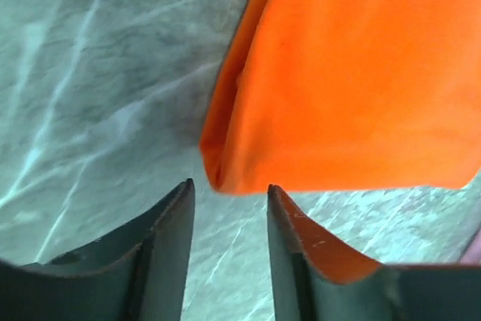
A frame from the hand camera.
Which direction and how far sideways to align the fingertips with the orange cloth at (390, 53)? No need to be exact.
3 inches to the right
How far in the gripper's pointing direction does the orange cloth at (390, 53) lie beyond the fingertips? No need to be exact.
about 3 inches
